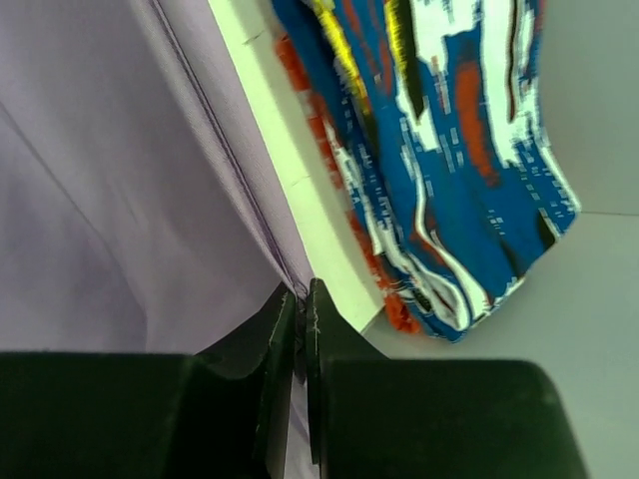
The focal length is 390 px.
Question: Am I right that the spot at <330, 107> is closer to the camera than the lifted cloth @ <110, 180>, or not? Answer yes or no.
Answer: No

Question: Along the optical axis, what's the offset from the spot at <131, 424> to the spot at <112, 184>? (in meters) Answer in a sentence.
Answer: Along the optical axis, the spot at <112, 184> is offset behind the spot at <131, 424> by 0.201 metres.

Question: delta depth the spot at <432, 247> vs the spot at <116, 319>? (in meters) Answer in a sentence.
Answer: The additional distance from the camera to the spot at <432, 247>, beyond the spot at <116, 319>, is 0.062 metres.

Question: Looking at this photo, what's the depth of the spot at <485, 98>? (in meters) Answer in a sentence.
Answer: The camera sees the spot at <485, 98> at a depth of 0.332 metres.

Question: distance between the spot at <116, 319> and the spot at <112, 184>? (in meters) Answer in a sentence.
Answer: The spot at <116, 319> and the spot at <112, 184> sit about 0.090 metres from each other.

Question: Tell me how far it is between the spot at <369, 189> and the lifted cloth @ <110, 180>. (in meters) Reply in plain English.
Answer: Straight-line distance, the spot at <369, 189> to the lifted cloth @ <110, 180>: 0.178 metres.

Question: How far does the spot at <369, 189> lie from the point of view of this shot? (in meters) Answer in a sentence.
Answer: Seen from the camera, the spot at <369, 189> lies at a depth of 0.302 metres.

